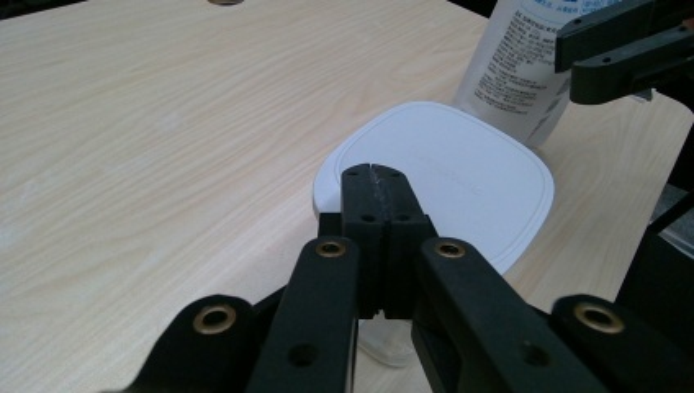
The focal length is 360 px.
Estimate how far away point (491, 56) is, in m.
0.251
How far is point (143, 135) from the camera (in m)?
0.290
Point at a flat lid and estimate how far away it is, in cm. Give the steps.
Pixel: (459, 172)
Edge pixels: (339, 146), (548, 213)
Size in the image = √((548 - 339)² + (213 - 146)²) = 219 px
Physical size ≈ 7.5 cm
Depth = focal length × physical size / size in the image = 360 × 7.5 / 219 = 12.3 cm
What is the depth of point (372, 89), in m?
0.358
